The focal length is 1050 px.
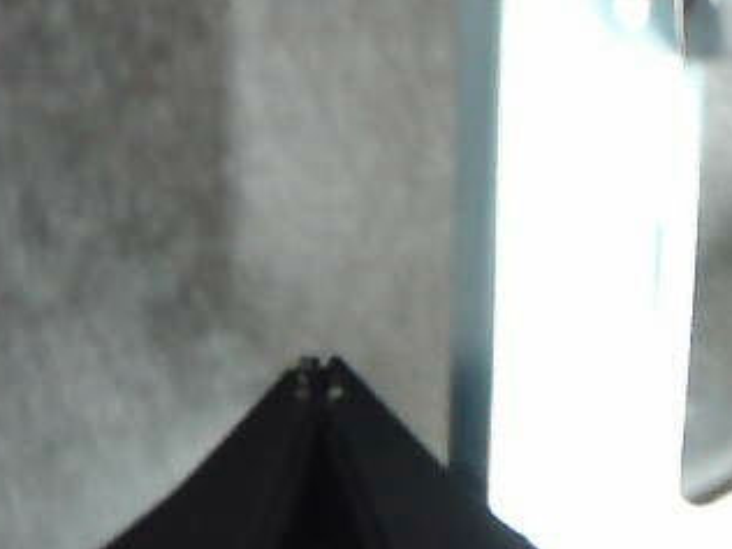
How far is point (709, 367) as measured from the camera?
178 mm

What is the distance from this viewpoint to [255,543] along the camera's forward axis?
8.8 cm

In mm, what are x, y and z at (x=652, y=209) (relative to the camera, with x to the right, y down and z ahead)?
(32, -7, 120)

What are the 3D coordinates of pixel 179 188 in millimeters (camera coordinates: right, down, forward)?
(-24, -11, 133)

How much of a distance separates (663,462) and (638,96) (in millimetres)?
43

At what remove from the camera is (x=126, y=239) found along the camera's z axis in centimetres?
13.0

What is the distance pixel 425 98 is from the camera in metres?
0.150

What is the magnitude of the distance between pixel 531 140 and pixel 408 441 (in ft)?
0.107

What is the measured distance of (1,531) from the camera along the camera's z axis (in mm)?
126

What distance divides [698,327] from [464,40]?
0.305 feet

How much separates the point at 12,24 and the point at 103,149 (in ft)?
0.061

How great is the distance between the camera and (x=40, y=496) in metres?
0.128

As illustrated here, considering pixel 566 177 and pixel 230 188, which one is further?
pixel 230 188

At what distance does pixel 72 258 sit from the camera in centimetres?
12.7

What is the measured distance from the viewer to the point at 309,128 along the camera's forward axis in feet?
0.466

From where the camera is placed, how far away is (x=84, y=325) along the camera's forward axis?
0.129 meters

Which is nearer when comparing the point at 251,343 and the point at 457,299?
the point at 457,299

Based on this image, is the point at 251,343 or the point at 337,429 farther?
the point at 251,343

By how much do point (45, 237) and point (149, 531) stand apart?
0.155ft

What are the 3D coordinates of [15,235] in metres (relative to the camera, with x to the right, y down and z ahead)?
(-0.041, -0.005, 0.122)

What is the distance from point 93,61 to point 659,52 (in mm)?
65
